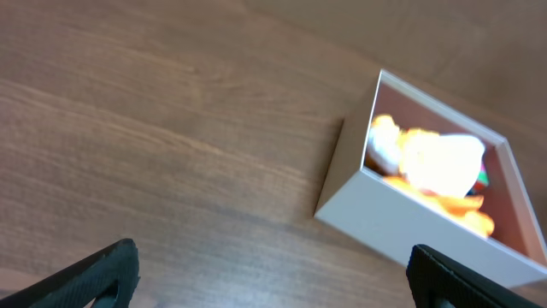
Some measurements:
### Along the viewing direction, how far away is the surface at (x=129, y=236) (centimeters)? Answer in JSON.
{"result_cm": 22.6}

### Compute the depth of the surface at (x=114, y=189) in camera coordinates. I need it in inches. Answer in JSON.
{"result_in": 9.6}

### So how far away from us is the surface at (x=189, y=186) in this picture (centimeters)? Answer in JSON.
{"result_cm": 27.2}

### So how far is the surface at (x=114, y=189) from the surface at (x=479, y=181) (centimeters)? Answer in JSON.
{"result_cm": 41.6}

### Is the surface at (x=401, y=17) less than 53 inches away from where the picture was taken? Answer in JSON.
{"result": true}

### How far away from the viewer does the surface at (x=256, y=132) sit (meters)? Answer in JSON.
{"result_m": 0.348}

